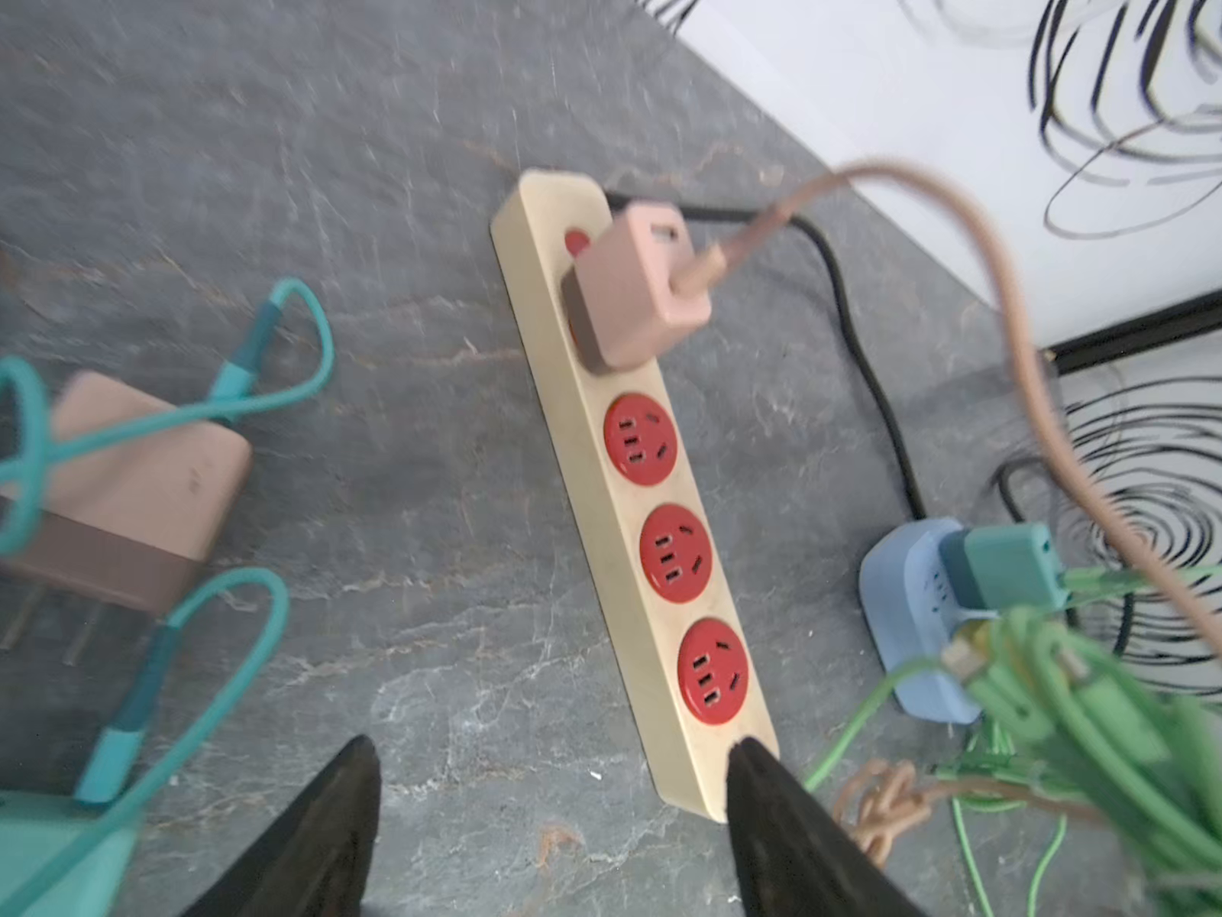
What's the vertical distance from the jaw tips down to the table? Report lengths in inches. 3.6
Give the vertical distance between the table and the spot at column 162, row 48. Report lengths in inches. 0.0
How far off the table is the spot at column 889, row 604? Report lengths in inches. 0.7
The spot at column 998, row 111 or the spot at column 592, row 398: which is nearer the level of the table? spot at column 592, row 398
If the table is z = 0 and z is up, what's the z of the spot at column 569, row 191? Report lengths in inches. 1.1
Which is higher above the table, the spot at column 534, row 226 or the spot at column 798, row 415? spot at column 534, row 226
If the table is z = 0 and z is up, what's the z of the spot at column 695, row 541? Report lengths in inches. 1.2
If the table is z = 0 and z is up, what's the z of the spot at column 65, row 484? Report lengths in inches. 1.1
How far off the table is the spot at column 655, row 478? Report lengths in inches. 1.2
